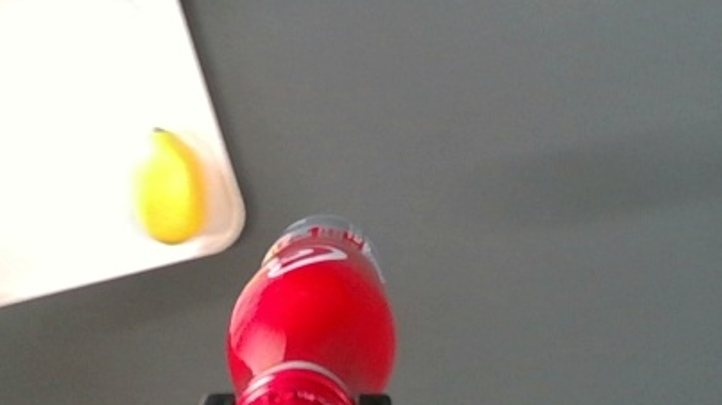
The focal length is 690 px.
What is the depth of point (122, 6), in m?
0.481
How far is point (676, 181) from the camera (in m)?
0.518
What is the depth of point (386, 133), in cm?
50.8
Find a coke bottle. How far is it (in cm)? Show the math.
Location: (312, 321)
Endpoints: (230, 370), (389, 370)
Size in pixels = 389 − 230 = 159 px
Real size ≈ 4.2 cm
Depth = focal length × real size / size in pixels = 690 × 4.2 / 159 = 18.2 cm
